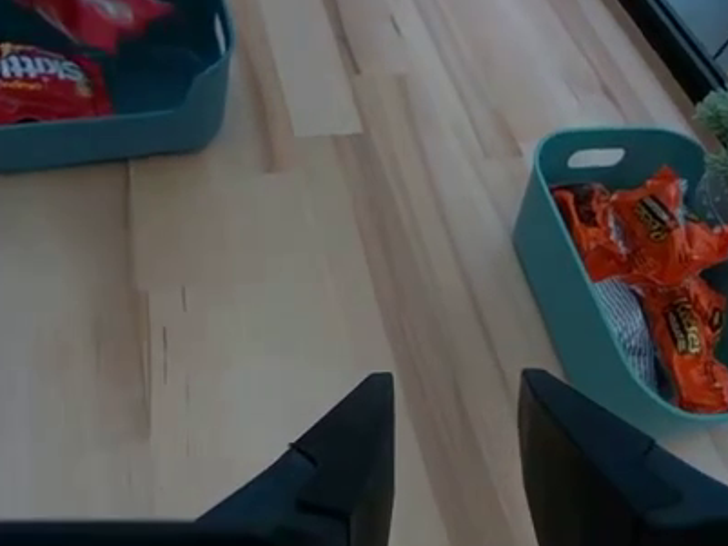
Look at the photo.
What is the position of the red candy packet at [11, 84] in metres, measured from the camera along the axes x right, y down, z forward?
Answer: [-0.190, -0.107, 0.295]
